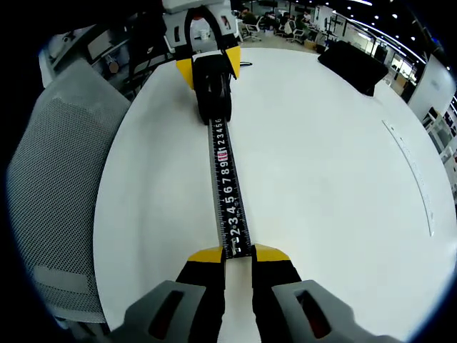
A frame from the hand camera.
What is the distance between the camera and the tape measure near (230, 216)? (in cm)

Roughly 13.1 centimeters from the viewpoint.

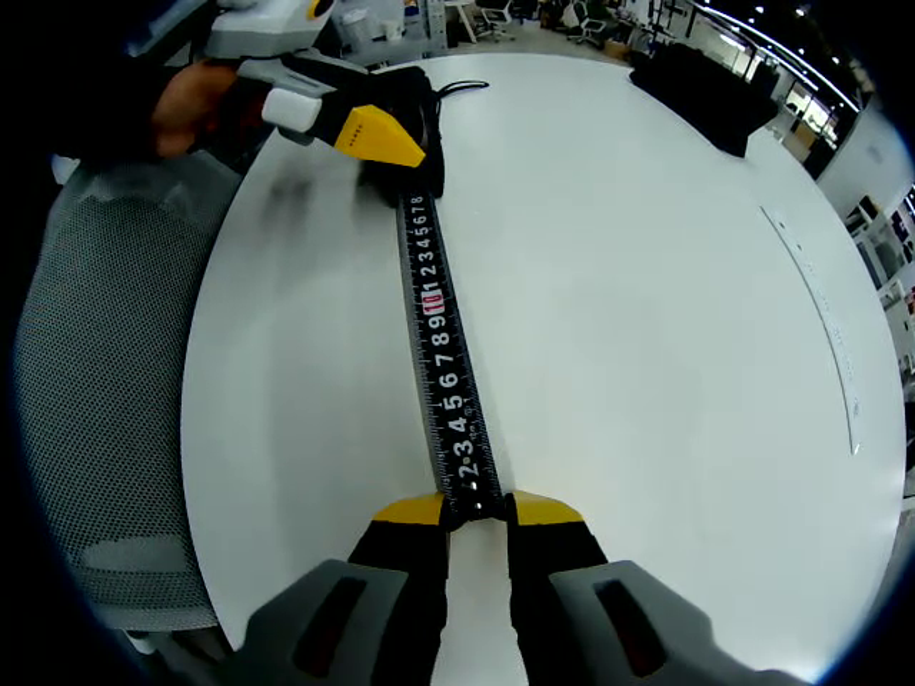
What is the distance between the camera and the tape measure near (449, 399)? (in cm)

Roughly 12.6 centimeters from the viewpoint.

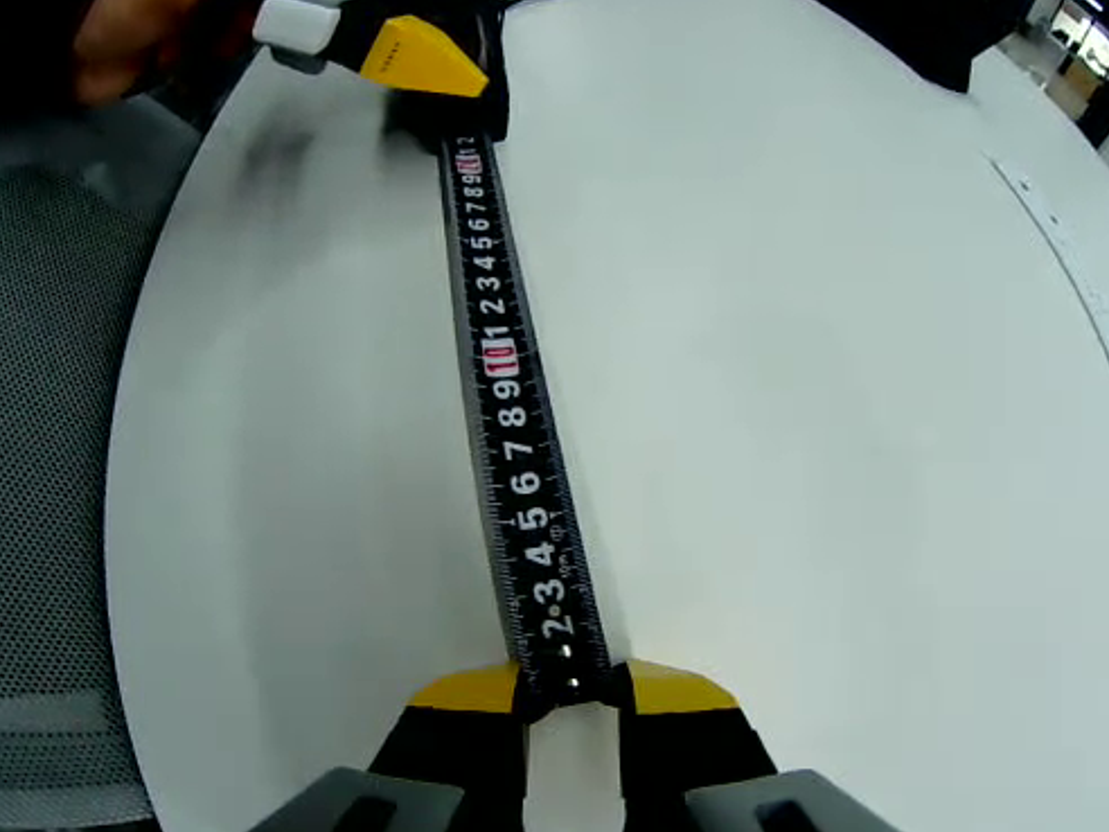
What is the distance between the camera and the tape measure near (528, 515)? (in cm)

Roughly 12.4 centimeters from the viewpoint.

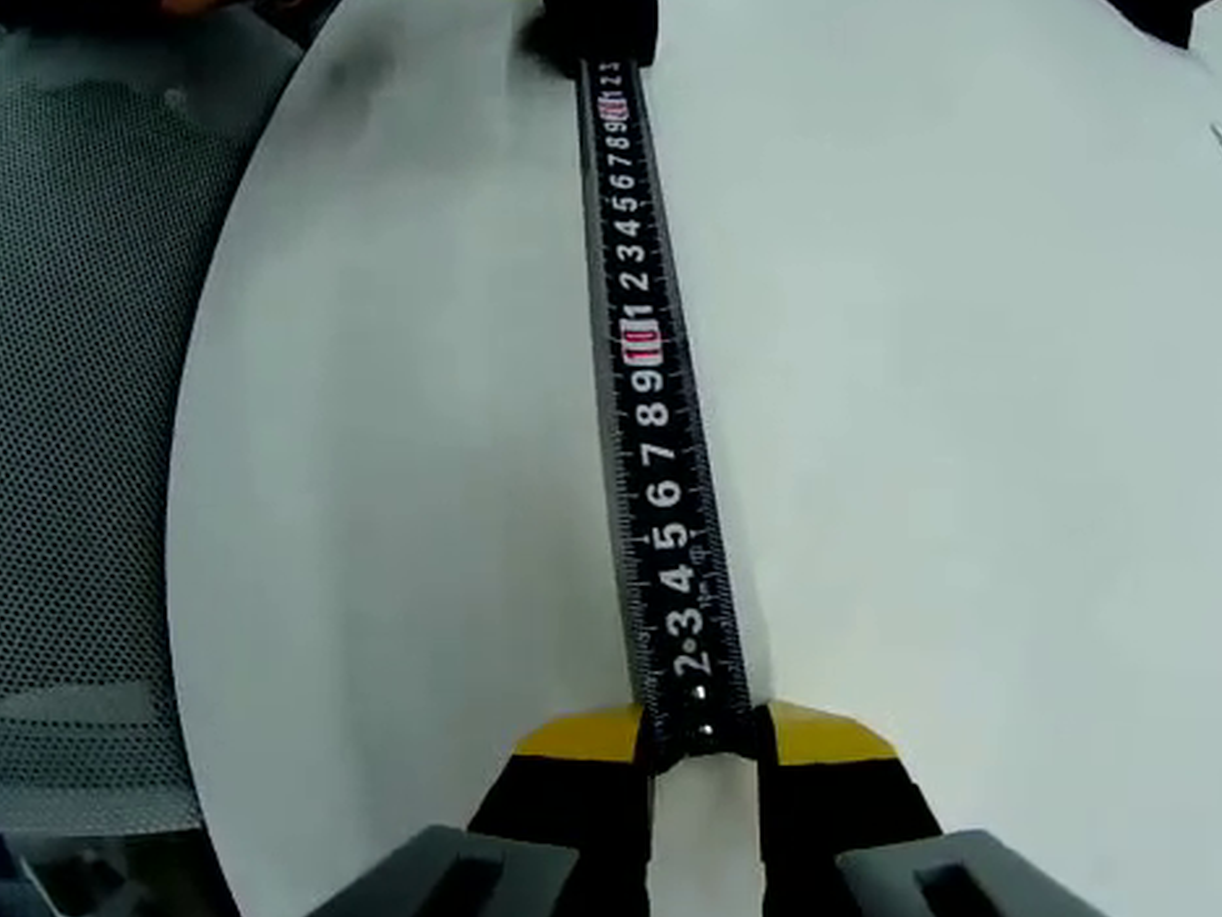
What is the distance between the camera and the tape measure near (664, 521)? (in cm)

Roughly 12.4 centimeters from the viewpoint.

